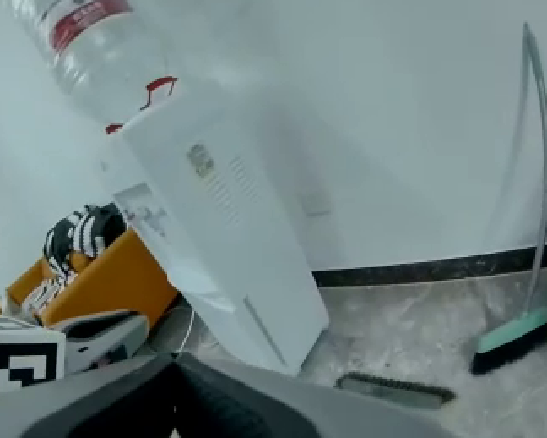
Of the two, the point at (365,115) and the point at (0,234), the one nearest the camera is the point at (365,115).
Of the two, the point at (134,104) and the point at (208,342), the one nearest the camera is the point at (134,104).
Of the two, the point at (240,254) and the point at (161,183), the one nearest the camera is the point at (161,183).
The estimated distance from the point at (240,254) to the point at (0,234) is 2821 mm.
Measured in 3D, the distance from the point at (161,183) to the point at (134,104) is 221 mm.
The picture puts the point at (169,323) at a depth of 1196 mm.
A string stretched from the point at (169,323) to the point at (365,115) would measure 1231 mm.
